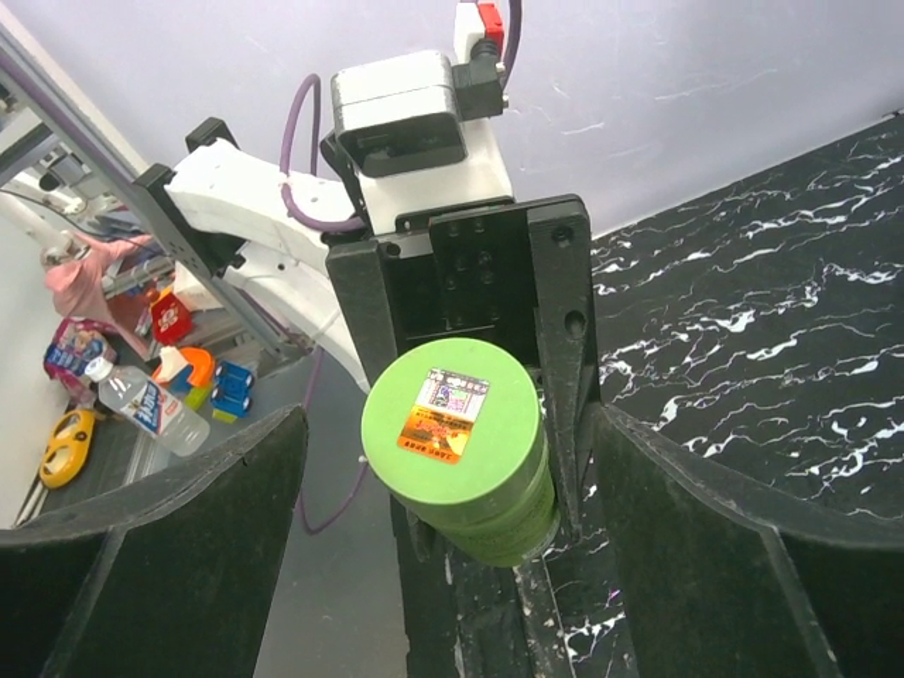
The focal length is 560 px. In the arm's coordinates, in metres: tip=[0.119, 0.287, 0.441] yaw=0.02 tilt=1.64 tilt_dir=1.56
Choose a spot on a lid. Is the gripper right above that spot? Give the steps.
Lid: at (469, 377)
Where the gripper would land: (447, 418)
Gap right in the picture ≈ 0.007 m
Gap up in the picture ≈ 0.011 m
Picture right, in the arm's axes = (cos(yaw), sin(yaw)) = (cos(0.02), sin(0.02)) = (1.000, 0.020)
Picture up, in the arm's axes = (-sin(yaw), cos(yaw)) = (-0.020, 1.000)
Move = gap right * picture right + gap up * picture up = 0.007 * (1.000, 0.020) + 0.011 * (-0.020, 1.000) = (0.007, 0.011) m
Target = tip + move = (0.119, 0.287) + (0.007, 0.011) = (0.126, 0.298) m
Length of the move = sqrt(0.007^2 + 0.011^2) = 0.013 m
Lined up (within 0.02 m)? 0.013 < 0.02, so yes
